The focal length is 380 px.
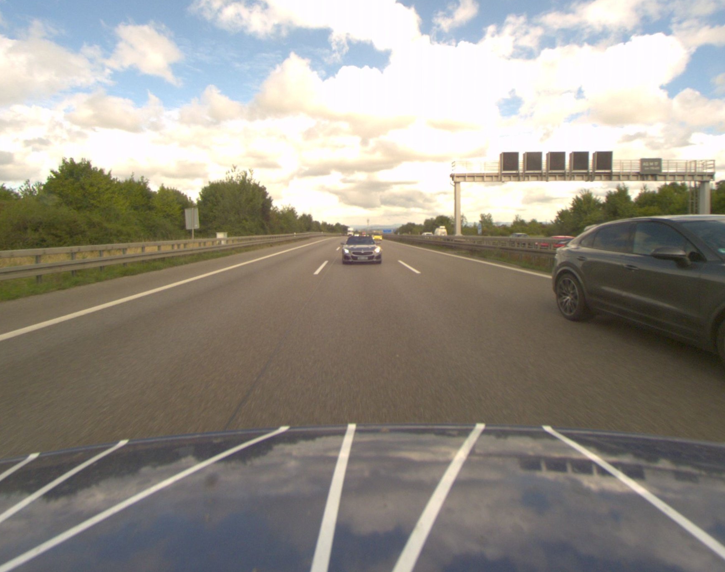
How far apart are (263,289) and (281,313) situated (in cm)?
337

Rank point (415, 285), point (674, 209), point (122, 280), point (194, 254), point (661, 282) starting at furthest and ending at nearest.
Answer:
point (674, 209), point (194, 254), point (122, 280), point (415, 285), point (661, 282)

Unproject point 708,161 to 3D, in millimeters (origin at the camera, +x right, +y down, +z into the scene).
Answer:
(28536, -10392, 31060)

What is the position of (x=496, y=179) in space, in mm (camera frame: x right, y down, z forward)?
(11013, -8740, 30567)

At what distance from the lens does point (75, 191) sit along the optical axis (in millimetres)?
25998

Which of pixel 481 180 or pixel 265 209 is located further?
pixel 265 209

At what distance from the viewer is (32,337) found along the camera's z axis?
20.6ft

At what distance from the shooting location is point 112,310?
838cm

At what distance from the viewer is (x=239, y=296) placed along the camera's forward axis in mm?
9915

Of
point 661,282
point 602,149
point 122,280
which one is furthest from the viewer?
point 602,149

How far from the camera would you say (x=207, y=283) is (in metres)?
12.4

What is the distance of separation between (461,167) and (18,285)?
95.4 feet

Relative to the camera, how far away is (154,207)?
147ft

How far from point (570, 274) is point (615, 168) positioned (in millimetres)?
30421

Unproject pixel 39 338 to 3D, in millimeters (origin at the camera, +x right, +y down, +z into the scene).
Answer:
(-5306, 839, 6273)

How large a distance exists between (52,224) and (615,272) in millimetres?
29237

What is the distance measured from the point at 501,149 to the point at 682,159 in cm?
1490

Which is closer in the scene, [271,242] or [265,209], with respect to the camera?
[271,242]

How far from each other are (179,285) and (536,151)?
28.7 meters

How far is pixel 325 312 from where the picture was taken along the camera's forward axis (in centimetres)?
803

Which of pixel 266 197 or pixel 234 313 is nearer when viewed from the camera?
pixel 234 313

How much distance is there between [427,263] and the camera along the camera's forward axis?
18.3 m

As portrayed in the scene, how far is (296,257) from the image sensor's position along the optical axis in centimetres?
2349
